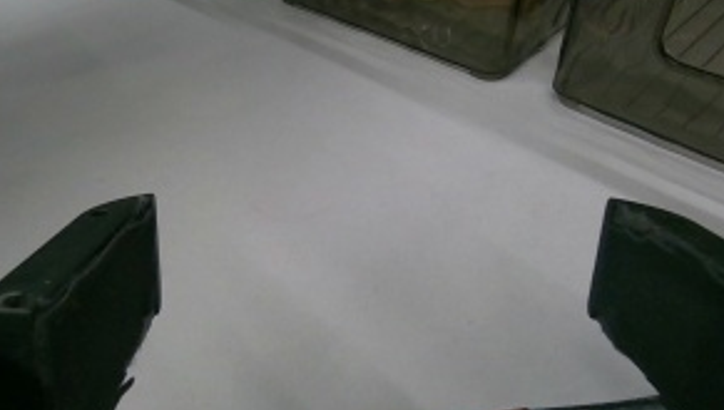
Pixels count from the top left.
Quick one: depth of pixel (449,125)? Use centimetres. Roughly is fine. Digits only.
22

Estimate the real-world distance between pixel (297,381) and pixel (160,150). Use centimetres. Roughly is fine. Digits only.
12

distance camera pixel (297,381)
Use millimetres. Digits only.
151

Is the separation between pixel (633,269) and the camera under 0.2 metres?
yes

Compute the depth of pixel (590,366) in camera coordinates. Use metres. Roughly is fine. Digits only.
0.15

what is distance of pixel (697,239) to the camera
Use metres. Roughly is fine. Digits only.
0.08

